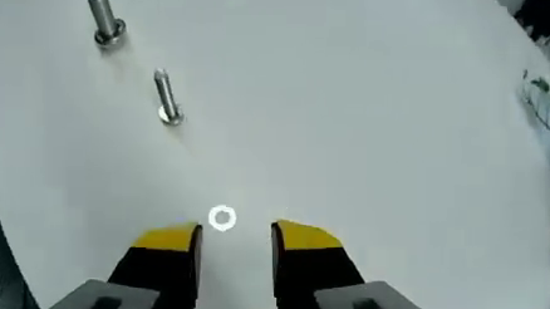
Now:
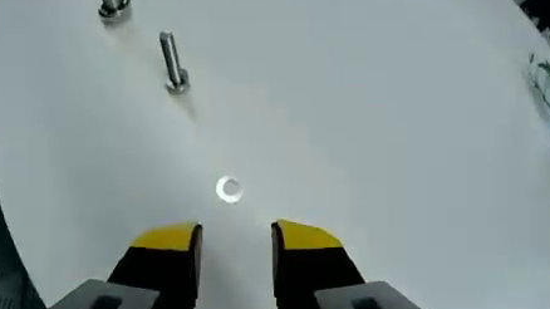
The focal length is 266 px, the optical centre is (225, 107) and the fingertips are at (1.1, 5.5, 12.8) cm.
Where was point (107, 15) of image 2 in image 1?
[102, 42]
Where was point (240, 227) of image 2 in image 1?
[235, 243]
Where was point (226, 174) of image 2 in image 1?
[219, 204]
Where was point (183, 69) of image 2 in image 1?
[178, 104]
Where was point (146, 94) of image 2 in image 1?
[140, 125]
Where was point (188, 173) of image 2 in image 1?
[183, 202]
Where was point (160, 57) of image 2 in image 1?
[154, 91]
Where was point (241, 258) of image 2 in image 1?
[236, 273]
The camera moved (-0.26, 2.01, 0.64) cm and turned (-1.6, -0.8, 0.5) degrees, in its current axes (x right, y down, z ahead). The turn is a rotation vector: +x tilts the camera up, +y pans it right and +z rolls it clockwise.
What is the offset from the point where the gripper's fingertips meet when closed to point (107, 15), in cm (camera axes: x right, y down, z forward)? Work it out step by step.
In image 1: (102, 42)
Lens distortion: too large to triangulate
Estimated depth ≈ 24.2 cm
Right of the camera ≈ -12.1 cm
Down from the camera ≈ -9.4 cm
Offset = (right, down, depth) - fingertips = (-12.1, -9.4, 24.2) - (1.1, 5.5, 12.8) = (-13.2, -14.9, 11.4) cm
If I closed now, would that point be between the fingertips? no
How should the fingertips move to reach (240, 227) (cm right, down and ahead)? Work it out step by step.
In image 1: (235, 243)
Lens distortion: too large to triangulate
Estimated depth ≈ 16.4 cm
Right of the camera ≈ 1.0 cm
Down from the camera ≈ 8.1 cm
Offset = (right, down, depth) - fingertips = (1.0, 8.1, 16.4) - (1.1, 5.5, 12.8) = (-0.1, 2.6, 3.6) cm
If I closed now, would that point be between the fingertips? no
